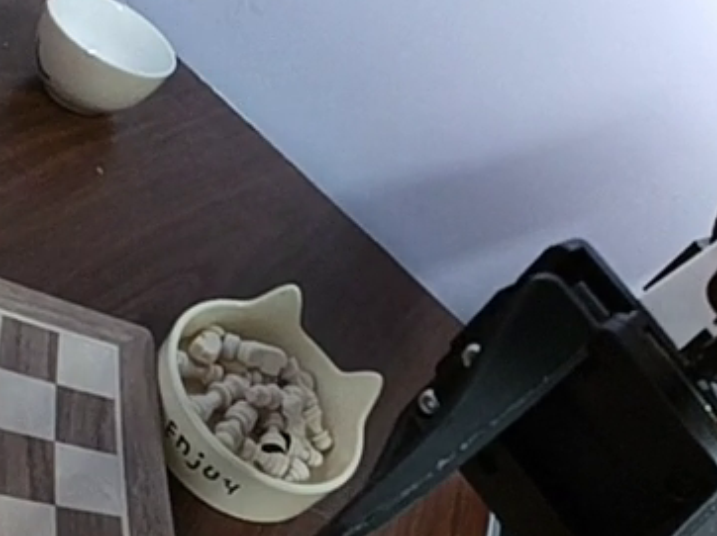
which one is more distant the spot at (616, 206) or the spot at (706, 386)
the spot at (616, 206)

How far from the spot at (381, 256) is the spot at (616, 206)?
9.9 in

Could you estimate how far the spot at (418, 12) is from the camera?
25.7 in

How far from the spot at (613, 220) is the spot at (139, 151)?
18.4 in

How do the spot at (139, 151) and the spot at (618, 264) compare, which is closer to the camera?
the spot at (139, 151)

